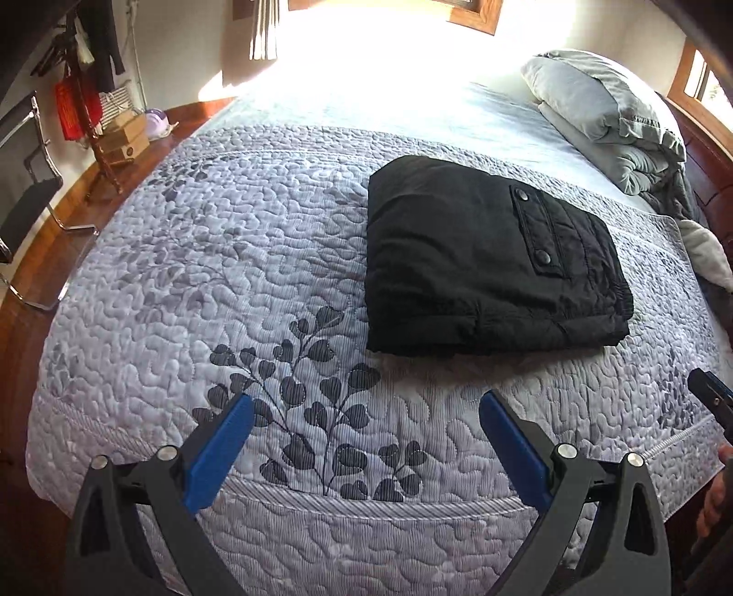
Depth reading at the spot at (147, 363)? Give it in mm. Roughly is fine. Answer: 203 millimeters
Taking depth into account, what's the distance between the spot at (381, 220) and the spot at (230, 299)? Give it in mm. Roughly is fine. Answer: 164 millimeters
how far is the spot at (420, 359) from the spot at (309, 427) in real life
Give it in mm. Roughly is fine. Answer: 110 millimeters
